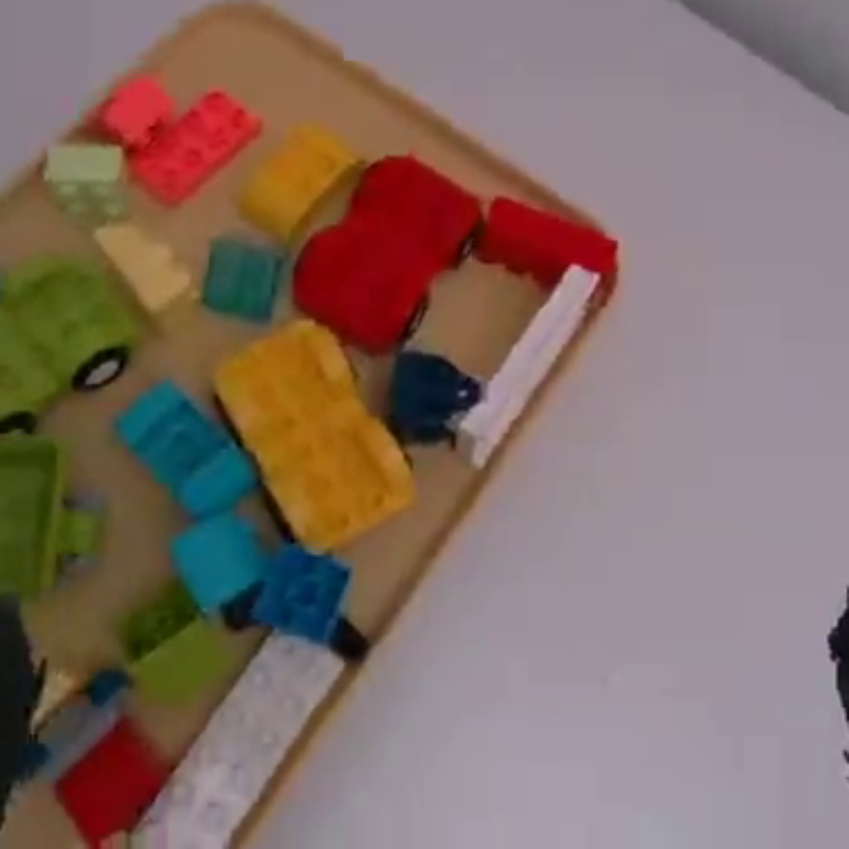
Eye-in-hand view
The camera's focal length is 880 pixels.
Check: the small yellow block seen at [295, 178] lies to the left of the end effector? Yes
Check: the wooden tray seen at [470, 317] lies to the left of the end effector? No
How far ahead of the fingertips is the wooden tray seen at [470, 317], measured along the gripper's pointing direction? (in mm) 319 millimeters
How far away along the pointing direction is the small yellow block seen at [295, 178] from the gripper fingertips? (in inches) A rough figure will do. 14 inches
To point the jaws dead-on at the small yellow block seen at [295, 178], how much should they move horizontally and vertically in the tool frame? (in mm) 68 millimeters left / 53 millimeters down
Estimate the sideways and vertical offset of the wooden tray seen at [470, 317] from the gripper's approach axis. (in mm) 17 millimeters right / 116 millimeters down
